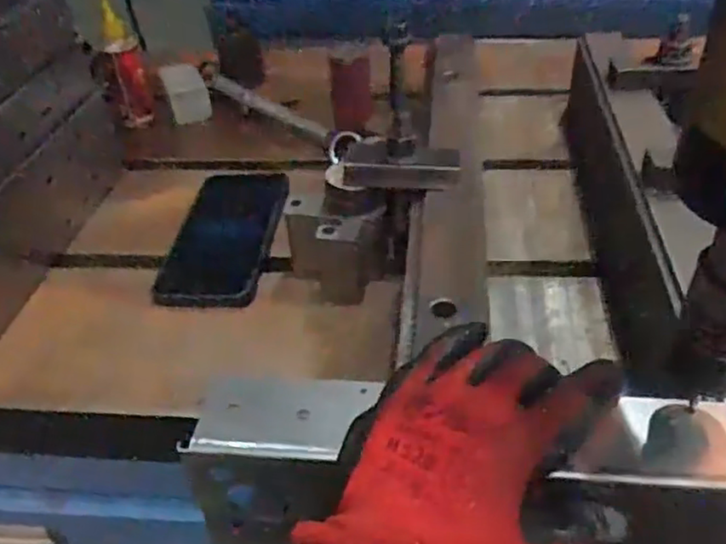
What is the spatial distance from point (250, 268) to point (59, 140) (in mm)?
195

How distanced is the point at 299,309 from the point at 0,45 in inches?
11.45

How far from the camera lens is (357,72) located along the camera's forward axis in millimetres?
622

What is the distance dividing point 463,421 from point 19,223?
0.394 metres

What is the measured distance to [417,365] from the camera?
11.92 inches

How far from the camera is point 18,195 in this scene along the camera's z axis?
1.615 feet

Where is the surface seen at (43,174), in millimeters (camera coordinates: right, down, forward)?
(-255, -78, 524)

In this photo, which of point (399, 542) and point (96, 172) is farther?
point (96, 172)

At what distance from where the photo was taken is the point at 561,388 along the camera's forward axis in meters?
0.285

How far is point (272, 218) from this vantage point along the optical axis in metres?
0.553

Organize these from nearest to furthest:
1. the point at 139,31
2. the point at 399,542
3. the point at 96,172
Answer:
the point at 399,542 → the point at 96,172 → the point at 139,31

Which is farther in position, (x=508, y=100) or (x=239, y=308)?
(x=508, y=100)

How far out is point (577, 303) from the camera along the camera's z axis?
0.472 meters

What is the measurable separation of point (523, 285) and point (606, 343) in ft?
0.243

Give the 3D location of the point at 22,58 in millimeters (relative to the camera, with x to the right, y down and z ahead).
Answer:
(-259, -163, 500)

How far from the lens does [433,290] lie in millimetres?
377

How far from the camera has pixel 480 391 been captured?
0.277 meters

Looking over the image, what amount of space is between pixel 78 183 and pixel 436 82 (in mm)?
328

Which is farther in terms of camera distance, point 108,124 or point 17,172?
point 108,124

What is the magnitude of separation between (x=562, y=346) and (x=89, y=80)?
457 mm

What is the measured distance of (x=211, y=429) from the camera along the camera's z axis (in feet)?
1.040

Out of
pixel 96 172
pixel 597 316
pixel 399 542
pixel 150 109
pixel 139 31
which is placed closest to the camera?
pixel 399 542

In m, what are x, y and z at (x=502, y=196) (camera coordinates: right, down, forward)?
(0.119, -0.064, 0.562)
